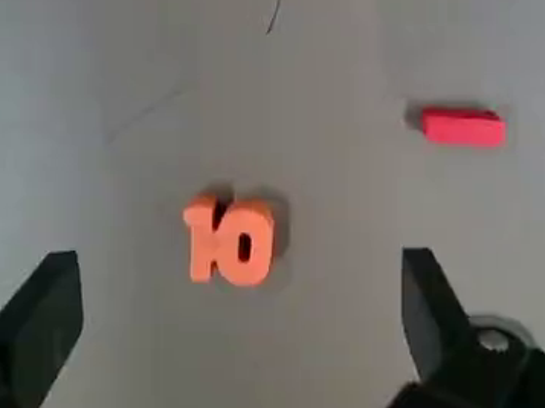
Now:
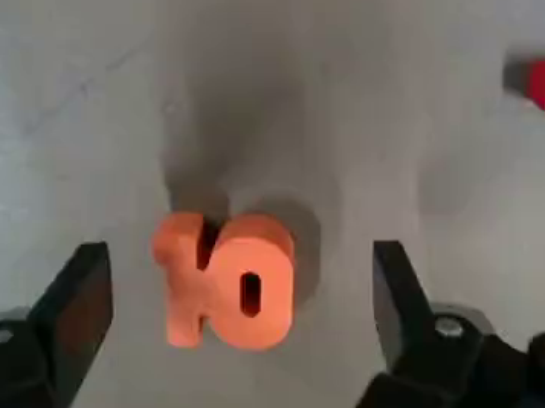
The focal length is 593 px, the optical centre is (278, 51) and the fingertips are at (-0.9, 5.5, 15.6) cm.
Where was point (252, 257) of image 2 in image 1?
[246, 224]
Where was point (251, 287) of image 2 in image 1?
[245, 244]
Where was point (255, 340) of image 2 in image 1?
[247, 278]
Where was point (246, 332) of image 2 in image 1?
[241, 273]
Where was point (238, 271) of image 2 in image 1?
[237, 233]
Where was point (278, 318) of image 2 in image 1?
[262, 264]
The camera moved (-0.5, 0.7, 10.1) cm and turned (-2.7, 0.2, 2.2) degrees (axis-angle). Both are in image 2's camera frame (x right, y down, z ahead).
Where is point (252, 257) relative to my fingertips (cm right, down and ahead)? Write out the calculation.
Match in image 1: (246, 224)
Lens distortion: small
Corrected for the turn = (246, 224) rotated by (2.7, -0.2, -2.2) degrees = (250, 195)
Disparity in y = 195 - 257 = -62 px
Pixels from centre = 195 - 51 = 144 px
Depth = (focal length * move down - pixels from centre * move ahead) / disparity = (593 * 0.7 - 144 * 10.1) / (-62) = (415.1 - 1454.4) / (-62) = -1039.3 / (-62) = 16.8 cm
Right of the camera = (x - centre x) * depth / focal length = (252 - 278) * 16.8 / 593 = -0.7 cm
Down from the camera = (y - centre y) * depth / focal length = (257 - 51) * 16.8 / 593 = 5.8 cm
From the fingertips = (right, down, depth) - fingertips = (-0.7, 5.8, 16.8) - (-0.9, 5.5, 15.6) = (0.2, 0.3, 1.2) cm
Is that point where the fingertips would close? maybe
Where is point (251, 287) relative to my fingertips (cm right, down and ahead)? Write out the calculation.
Match in image 1: (245, 244)
Lens distortion: small
Corrected for the turn = (245, 244) rotated by (2.7, -0.2, -2.2) degrees = (250, 215)
Disparity in y = 215 - 287 = -72 px
Pixels from centre = 215 - 51 = 164 px
Depth = (focal length * move down - pixels from centre * move ahead) / disparity = (593 * 0.7 - 164 * 10.1) / (-72) = (415.1 - 1656.4) / (-72) = -1241.3 / (-72) = 17.2 cm
Right of the camera = (x - centre x) * depth / focal length = (251 - 278) * 17.2 / 593 = -0.8 cm
Down from the camera = (y - centre y) * depth / focal length = (287 - 51) * 17.2 / 593 = 6.8 cm
From the fingertips = (right, down, depth) - fingertips = (-0.8, 6.8, 17.2) - (-0.9, 5.5, 15.6) = (0.1, 1.3, 1.6) cm
Is that point where the fingertips would close? maybe
